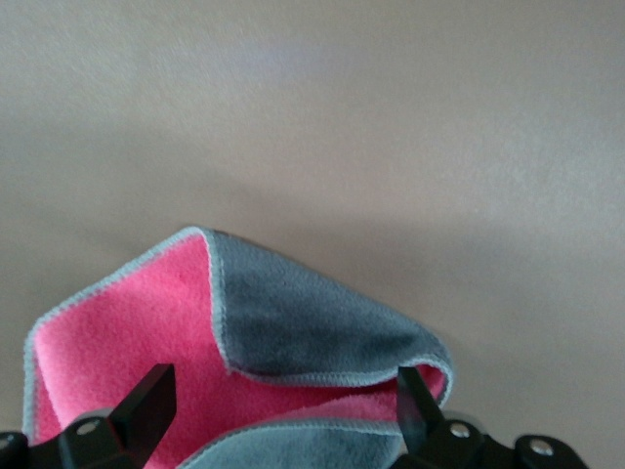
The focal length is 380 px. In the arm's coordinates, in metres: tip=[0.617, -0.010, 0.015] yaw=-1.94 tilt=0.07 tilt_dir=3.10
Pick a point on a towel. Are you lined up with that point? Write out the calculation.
Towel: at (287, 359)
Going straight down, the gripper lands at: (290, 365)
Offset right in the picture ≈ -0.001 m
Offset up in the picture ≈ 0.003 m
Picture right, in the arm's axes = (cos(yaw), sin(yaw)) = (cos(-1.94), sin(-1.94)) = (-0.361, -0.933)
Picture up, in the arm's axes = (-sin(yaw), cos(yaw)) = (0.933, -0.361)
Move = offset right × picture right + offset up × picture up = -0.001 × (-0.361, -0.933) + 0.003 × (0.933, -0.361) = (0.003, 0.000) m
Goal = tip + move = (0.617, -0.010) + (0.003, 0.000) = (0.620, -0.010) m
Distance to move = √(0.003² + 0.000²) = 0.003 m
Lined up (within 0.02 m)? 0.003 < 0.02, so yes
